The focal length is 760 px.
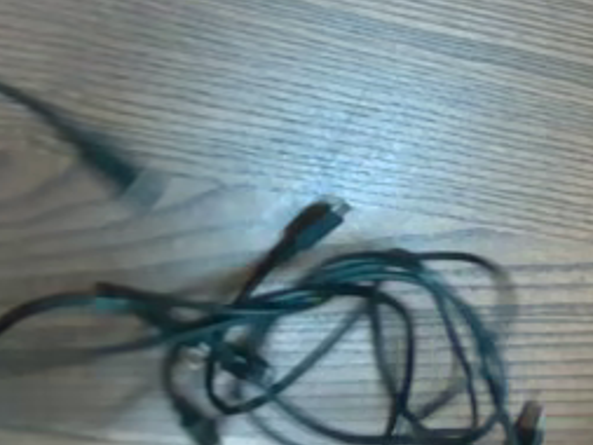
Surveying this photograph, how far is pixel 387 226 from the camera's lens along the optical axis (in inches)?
14.85

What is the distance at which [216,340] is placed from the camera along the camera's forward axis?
366 mm

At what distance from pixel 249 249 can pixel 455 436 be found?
0.144 m

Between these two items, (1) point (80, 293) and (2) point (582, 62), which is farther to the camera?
(2) point (582, 62)

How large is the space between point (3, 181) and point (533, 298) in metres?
0.260

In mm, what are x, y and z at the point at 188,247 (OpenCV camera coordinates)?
(-48, 12, 364)

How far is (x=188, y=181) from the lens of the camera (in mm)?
363

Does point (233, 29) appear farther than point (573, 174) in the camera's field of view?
No

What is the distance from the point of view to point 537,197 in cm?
38.8

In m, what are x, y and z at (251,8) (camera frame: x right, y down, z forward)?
(-0.019, -0.099, 0.367)

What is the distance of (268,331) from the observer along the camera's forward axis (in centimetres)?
36.9

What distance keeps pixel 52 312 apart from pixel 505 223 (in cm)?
22.2

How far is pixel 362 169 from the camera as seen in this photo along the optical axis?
14.76 inches

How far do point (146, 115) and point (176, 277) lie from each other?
0.075 meters

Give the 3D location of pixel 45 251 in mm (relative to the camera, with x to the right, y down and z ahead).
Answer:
(-109, 14, 355)

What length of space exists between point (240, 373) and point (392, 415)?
8.0cm

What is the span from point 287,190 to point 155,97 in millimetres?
72

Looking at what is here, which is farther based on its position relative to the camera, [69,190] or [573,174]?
[573,174]

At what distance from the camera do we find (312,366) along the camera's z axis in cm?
37.3

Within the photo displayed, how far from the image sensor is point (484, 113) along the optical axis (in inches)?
15.09

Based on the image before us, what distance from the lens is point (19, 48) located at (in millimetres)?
353
